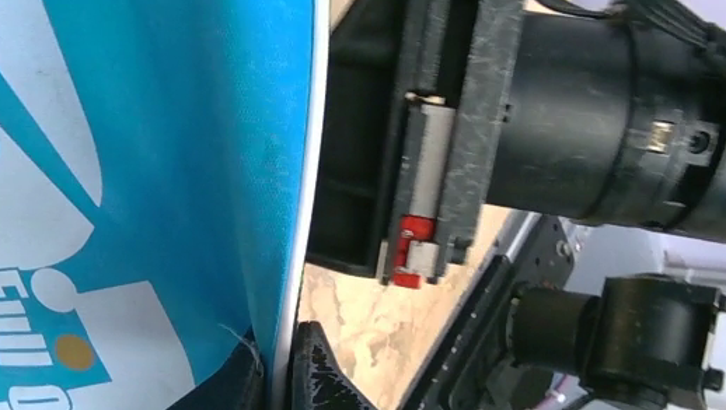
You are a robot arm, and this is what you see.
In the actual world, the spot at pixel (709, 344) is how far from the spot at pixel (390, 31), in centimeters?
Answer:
32.5 centimetres
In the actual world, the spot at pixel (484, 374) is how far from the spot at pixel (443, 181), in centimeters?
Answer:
33.2 centimetres
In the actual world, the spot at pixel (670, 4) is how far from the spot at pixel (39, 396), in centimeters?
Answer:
22.0 centimetres
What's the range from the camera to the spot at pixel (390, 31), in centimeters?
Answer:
15.5 centimetres
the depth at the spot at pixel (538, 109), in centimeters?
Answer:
15.1 centimetres
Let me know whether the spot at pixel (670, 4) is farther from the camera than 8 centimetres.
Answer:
Yes
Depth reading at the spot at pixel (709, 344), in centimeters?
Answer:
37.4 centimetres
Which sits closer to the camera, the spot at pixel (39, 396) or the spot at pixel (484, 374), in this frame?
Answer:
The spot at pixel (39, 396)
